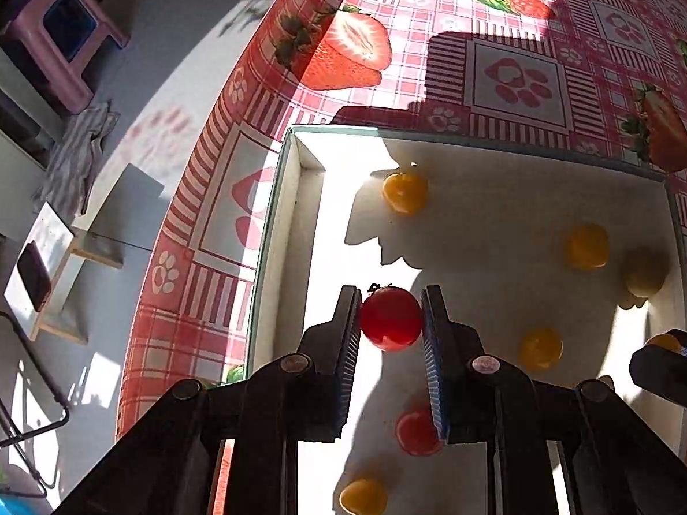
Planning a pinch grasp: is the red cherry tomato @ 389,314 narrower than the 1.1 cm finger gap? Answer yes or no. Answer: no
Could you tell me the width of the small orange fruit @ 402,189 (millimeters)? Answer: 21 mm
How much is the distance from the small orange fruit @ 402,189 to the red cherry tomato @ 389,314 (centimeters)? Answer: 6.6 cm
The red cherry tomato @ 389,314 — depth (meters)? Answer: 0.117 m
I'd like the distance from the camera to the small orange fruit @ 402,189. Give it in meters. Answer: 0.165 m
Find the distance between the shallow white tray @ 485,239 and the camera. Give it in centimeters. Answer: 17.3 cm
